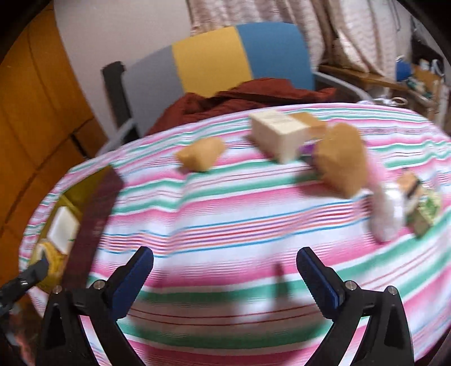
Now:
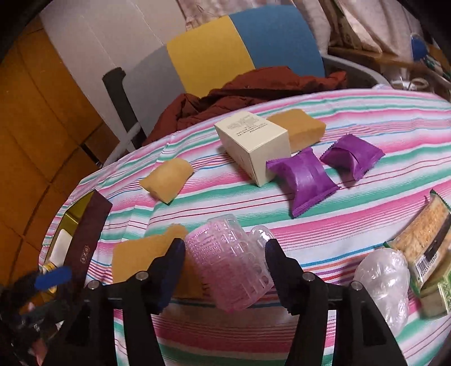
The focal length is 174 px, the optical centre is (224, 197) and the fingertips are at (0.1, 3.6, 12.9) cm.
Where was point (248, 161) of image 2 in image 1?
[279, 143]
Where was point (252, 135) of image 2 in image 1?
[285, 124]
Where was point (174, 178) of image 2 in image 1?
[212, 151]
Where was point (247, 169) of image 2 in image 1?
[274, 150]
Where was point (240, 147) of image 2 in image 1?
[274, 132]
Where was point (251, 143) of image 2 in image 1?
[286, 128]
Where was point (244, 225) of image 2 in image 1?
[285, 183]
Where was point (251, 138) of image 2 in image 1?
[284, 126]
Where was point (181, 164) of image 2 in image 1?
[217, 141]
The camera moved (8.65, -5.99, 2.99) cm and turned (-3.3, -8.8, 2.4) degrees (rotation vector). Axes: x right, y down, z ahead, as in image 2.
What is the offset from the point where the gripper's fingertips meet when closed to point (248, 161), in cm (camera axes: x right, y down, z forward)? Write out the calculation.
Same point in image 1: (279, 143)
Lens distortion: too large to triangulate
Estimated depth ~ 16.8 cm
Right of the camera = (x - centre x) * depth / focal length = (248 - 224) * 16.8 / 174 = 2.3 cm
Down from the camera = (y - centre y) * depth / focal length = (161 - 197) * 16.8 / 174 = -3.5 cm
From the fingertips = (right, down, depth) - fingertips = (2.3, -3.5, 16.8) - (0.1, 3.6, 12.9) = (2.2, -7.1, 3.9) cm
Is that point where the fingertips would close? no
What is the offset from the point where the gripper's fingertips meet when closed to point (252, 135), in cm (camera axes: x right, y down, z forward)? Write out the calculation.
Same point in image 1: (285, 124)
Lens distortion: too large to triangulate
Estimated depth ~ 17.1 cm
Right of the camera ~ 2.9 cm
Down from the camera ~ -6.5 cm
From the fingertips = (right, down, depth) - fingertips = (2.9, -6.5, 17.1) - (0.1, 3.6, 12.9) = (2.8, -10.1, 4.2) cm
Is that point where the fingertips would close? no
